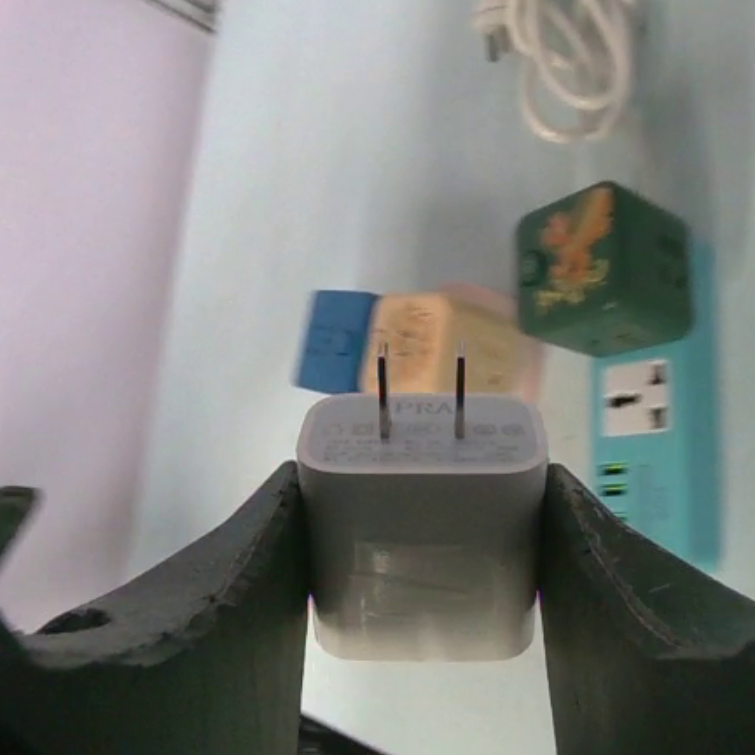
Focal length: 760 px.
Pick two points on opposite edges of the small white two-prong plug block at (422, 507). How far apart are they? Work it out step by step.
Physical size ≈ 4.9 cm
Edge pixels: (422, 394), (422, 661)
Apparent size = 661 - 394 = 267 px
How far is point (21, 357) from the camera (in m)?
0.771
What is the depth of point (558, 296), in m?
0.304
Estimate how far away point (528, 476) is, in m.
0.121
